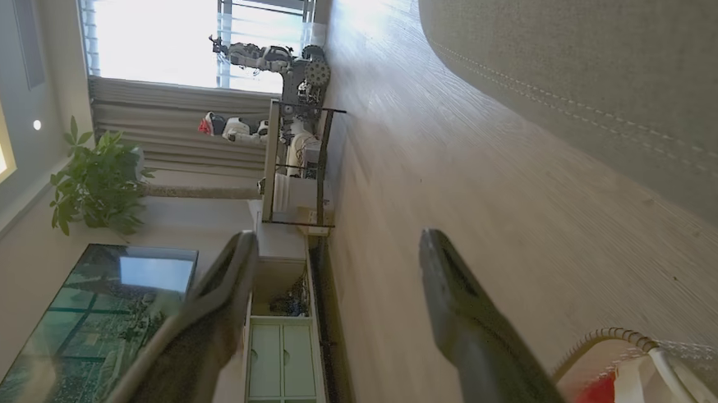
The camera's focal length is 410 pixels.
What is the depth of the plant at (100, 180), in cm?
313.6
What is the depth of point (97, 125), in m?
3.748
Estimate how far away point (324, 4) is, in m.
3.481
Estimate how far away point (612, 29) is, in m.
0.224
